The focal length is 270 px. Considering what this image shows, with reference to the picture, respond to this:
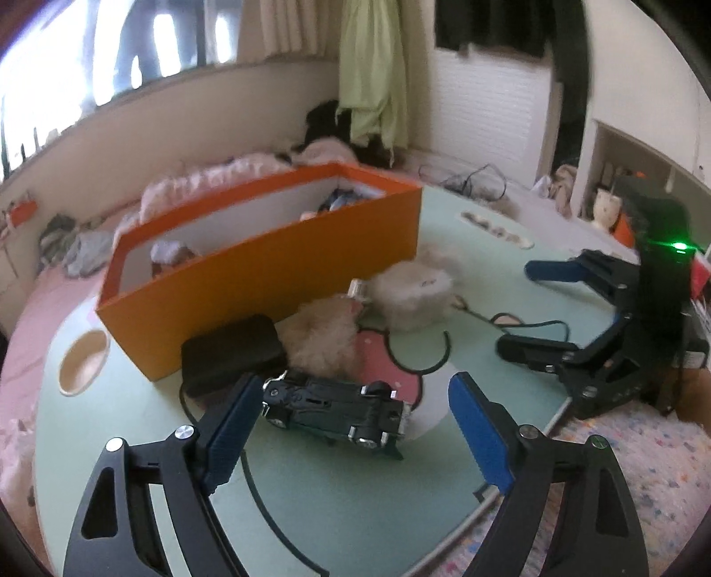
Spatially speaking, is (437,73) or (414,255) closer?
(414,255)

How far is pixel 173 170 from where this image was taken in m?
1.013

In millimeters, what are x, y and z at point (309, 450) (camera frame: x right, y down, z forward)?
(-22, 73, 121)

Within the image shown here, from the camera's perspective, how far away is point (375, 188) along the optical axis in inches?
9.62

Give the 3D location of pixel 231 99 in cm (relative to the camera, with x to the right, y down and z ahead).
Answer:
(-62.6, -103.7, 101.6)

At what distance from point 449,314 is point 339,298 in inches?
3.29

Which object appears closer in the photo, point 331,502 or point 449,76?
point 331,502

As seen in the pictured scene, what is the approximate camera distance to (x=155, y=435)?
118mm

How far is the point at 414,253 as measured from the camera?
0.749ft

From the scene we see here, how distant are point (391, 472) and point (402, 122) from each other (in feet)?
3.676

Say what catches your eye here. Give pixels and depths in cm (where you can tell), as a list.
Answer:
- orange box (274, 283): 16.8 cm
- pale green table (189, 518)
- upside-down black toy car (333, 411): 11.3 cm

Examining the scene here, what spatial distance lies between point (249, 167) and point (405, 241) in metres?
0.580

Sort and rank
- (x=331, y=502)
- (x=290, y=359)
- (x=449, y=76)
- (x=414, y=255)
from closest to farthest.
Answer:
(x=331, y=502)
(x=290, y=359)
(x=414, y=255)
(x=449, y=76)

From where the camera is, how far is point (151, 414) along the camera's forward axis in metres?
0.129

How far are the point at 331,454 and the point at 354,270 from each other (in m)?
0.125

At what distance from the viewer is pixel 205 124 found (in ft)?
3.406

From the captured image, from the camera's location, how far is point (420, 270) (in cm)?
18.5

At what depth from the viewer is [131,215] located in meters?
0.786
